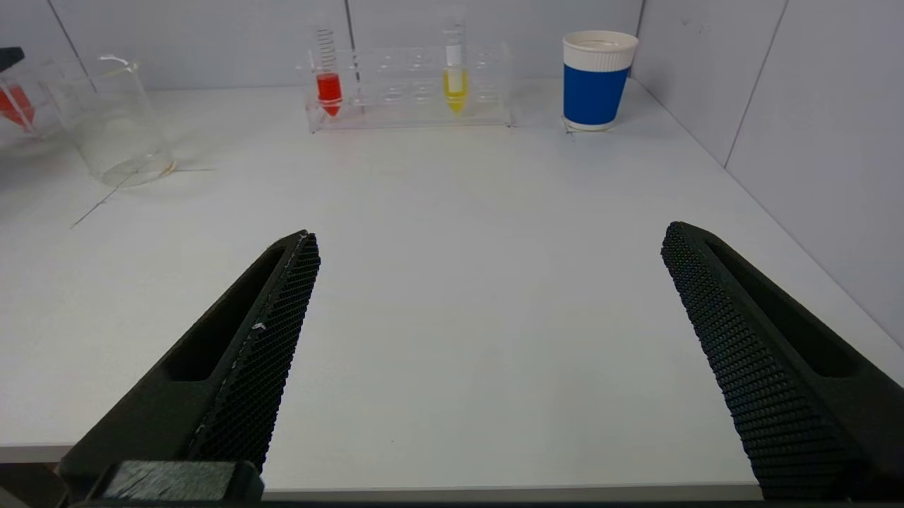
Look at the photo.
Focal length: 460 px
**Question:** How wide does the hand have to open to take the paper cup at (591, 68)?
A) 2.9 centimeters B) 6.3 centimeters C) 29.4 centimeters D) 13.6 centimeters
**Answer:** B

